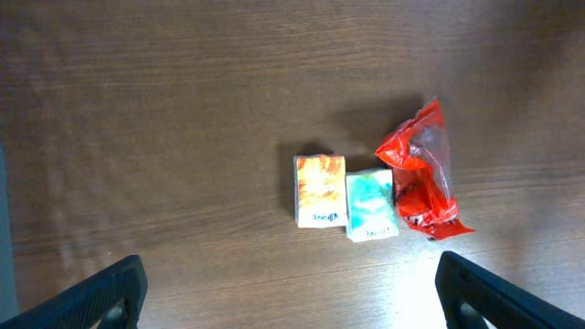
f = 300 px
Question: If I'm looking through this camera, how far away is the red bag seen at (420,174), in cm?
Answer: ~32 cm

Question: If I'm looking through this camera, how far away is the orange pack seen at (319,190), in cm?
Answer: ~31 cm

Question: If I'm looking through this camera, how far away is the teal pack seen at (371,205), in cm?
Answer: ~32 cm

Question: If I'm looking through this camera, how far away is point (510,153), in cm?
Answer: ~36 cm

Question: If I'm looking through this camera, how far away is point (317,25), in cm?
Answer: ~33 cm

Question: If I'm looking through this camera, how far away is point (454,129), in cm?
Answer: ~35 cm

